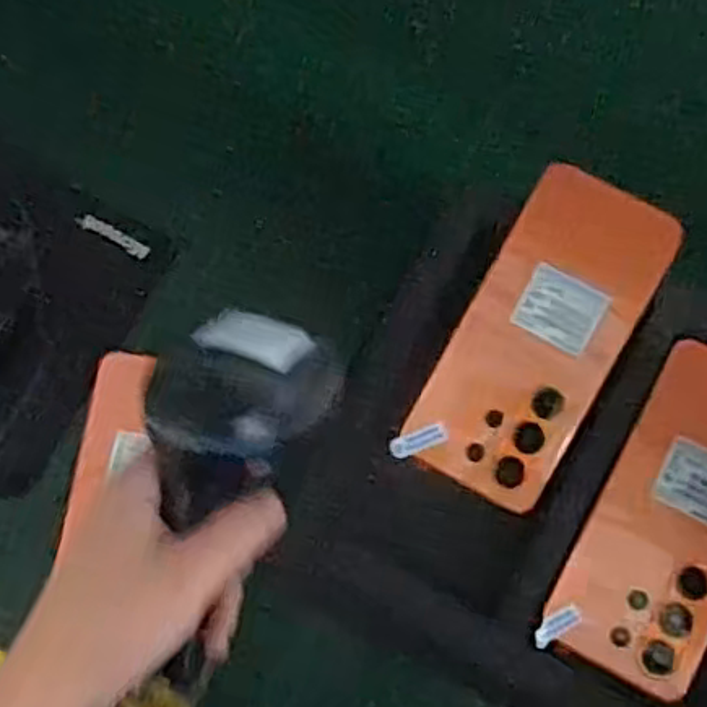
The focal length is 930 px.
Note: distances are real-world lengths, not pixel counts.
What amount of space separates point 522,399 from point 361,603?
16.8cm

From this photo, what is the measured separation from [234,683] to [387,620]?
0.095m

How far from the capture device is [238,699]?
1.762 feet

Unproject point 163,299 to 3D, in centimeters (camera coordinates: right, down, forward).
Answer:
(-12.4, -3.5, 61.0)

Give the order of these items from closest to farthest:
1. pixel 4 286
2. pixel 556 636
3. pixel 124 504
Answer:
pixel 124 504
pixel 556 636
pixel 4 286

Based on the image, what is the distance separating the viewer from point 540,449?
0.474 m

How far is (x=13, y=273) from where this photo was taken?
24.21 inches

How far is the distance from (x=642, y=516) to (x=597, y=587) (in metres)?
0.043

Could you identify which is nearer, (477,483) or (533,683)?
(477,483)

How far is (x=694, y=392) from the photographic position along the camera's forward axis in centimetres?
56.0

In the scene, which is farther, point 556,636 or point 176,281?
point 176,281

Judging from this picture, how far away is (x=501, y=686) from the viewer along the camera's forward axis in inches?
21.42

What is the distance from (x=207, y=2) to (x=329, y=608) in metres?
0.401

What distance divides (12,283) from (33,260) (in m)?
0.020

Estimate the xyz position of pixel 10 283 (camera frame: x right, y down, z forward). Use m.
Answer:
(-0.224, -0.046, 0.613)

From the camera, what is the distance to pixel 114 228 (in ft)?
2.047

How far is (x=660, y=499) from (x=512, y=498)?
7.4 centimetres

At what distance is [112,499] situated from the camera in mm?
373

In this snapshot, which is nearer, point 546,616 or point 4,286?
point 546,616

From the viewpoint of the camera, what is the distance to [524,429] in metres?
0.470

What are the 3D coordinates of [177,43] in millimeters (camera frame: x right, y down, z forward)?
(-119, -211, 632)

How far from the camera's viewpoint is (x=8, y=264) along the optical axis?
0.616 meters

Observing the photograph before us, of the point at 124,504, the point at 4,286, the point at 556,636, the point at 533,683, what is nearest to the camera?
the point at 124,504
